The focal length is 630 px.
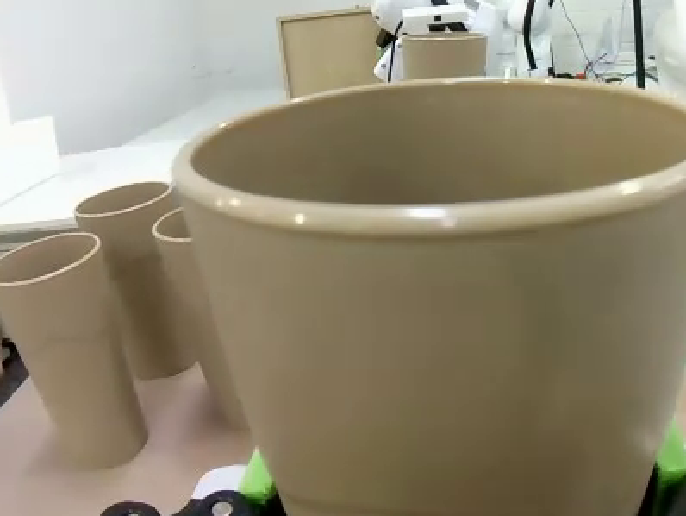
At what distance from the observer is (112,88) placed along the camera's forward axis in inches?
95.48

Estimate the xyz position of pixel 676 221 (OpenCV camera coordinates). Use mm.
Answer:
(36, -4, 61)

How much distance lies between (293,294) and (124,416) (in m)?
0.416

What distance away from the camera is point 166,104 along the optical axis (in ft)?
9.524

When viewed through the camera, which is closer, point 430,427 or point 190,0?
point 430,427

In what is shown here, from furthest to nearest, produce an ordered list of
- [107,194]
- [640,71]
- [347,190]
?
[640,71], [107,194], [347,190]

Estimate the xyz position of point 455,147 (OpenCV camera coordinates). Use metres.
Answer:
(0.023, -0.022, 0.124)

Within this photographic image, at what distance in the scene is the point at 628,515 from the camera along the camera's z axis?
0.088 metres

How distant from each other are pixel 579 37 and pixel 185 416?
2.763 metres

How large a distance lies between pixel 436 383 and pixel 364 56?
87.72 inches

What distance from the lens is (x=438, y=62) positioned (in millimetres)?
555

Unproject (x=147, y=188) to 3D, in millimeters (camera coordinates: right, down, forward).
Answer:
(-177, -60, 542)

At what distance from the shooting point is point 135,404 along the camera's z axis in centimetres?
45.2

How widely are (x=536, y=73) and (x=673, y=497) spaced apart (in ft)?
6.105

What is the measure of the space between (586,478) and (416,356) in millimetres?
33

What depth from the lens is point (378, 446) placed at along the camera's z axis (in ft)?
0.239

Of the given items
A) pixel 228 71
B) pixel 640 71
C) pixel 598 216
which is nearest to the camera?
pixel 598 216

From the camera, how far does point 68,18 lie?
208.1cm

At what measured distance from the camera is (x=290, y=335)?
2.74 inches

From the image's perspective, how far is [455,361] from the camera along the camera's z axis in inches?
2.53

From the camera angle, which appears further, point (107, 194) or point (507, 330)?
point (107, 194)

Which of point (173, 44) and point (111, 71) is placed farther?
point (173, 44)
